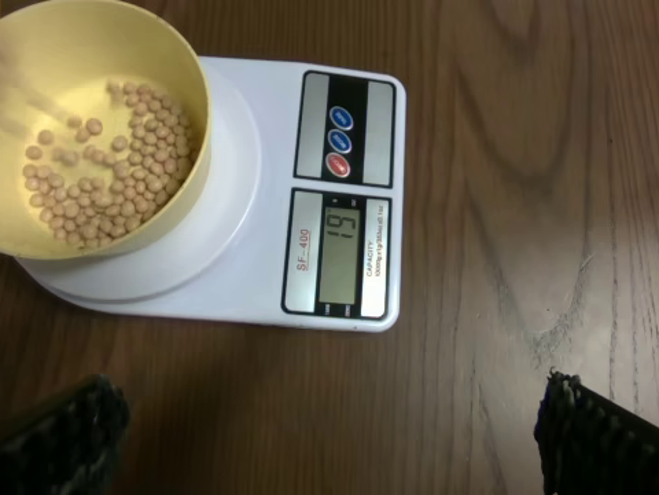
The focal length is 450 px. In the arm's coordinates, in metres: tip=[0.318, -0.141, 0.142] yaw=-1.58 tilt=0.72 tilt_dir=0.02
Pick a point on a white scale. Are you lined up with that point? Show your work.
White scale: pixel (279, 255)
Where the gripper would land if lowered straight down: (340, 382)
Error right in the image: about -0.032 m
Error up in the image: about 0.066 m
Image right, in the arm's axes = (cos(yaw), sin(yaw)) = (cos(-1.58), sin(-1.58)) = (-0.009, -1.000)
Image up, in the arm's axes = (-sin(yaw), cos(yaw)) = (1.000, -0.009)
Move = error right * image right + error up * image up = -0.032 * (-0.009, -1.000) + 0.066 * (1.000, -0.009) = (0.066, 0.031) m
Target = tip + move = (0.318, -0.141) + (0.066, 0.031) = (0.384, -0.110) m
Distance to move = sqrt(0.066^2 + 0.031^2) = 0.073 m
Lined up (within 0.02 m)? 0.073 >= 0.02, so no
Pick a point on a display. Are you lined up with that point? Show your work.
Display: pixel (339, 219)
Where the gripper would land if lowered straight down: (340, 382)
Error right in the image: about 0.000 m
Error up in the image: about 0.086 m
Image right, in the arm's axes = (cos(yaw), sin(yaw)) = (cos(-1.58), sin(-1.58)) = (-0.009, -1.000)
Image up, in the arm's axes = (-sin(yaw), cos(yaw)) = (1.000, -0.009)
Move = error right * image right + error up * image up = 0.000 * (-0.009, -1.000) + 0.086 * (1.000, -0.009) = (0.086, -0.001) m
Target = tip + move = (0.318, -0.141) + (0.086, -0.001) = (0.404, -0.142) m
Distance to move = sqrt(0.086^2 + (-0.001)^2) = 0.086 m
Lined up (within 0.02 m)? 0.086 >= 0.02, so no
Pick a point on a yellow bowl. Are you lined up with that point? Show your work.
Yellow bowl: pixel (80, 43)
Where the gripper would land if lowered straight down: (340, 382)
Error right in the image: about -0.125 m
Error up in the image: about 0.159 m
Image right, in the arm's axes = (cos(yaw), sin(yaw)) = (cos(-1.58), sin(-1.58)) = (-0.009, -1.000)
Image up, in the arm's axes = (-sin(yaw), cos(yaw)) = (1.000, -0.009)
Move = error right * image right + error up * image up = -0.125 * (-0.009, -1.000) + 0.159 * (1.000, -0.009) = (0.160, 0.124) m
Target = tip + move = (0.318, -0.141) + (0.160, 0.124) = (0.478, -0.017) m
Distance to move = sqrt(0.160^2 + 0.124^2) = 0.202 m
Lined up (within 0.02 m)? 0.202 >= 0.02, so no
